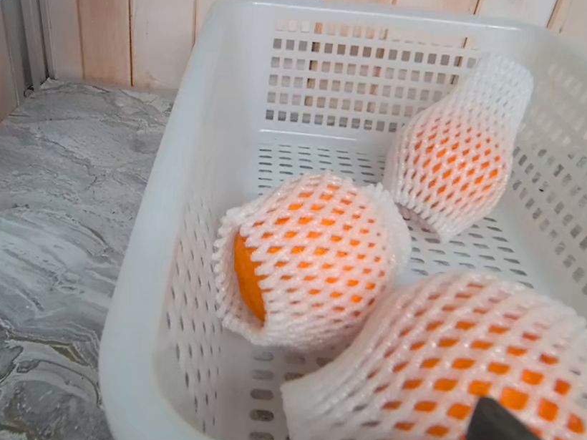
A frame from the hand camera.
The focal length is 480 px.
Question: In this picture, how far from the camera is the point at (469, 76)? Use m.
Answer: Somewhere near 0.344 meters.

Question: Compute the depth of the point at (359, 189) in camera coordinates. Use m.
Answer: The point at (359, 189) sits about 0.241 meters away.

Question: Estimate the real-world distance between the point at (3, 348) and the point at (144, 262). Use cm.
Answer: Approximately 13.4 centimeters.

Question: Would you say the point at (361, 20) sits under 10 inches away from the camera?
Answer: no

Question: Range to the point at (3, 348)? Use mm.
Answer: I'd say 231 millimeters.

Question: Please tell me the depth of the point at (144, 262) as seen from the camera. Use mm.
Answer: Roughly 151 millimeters from the viewpoint.

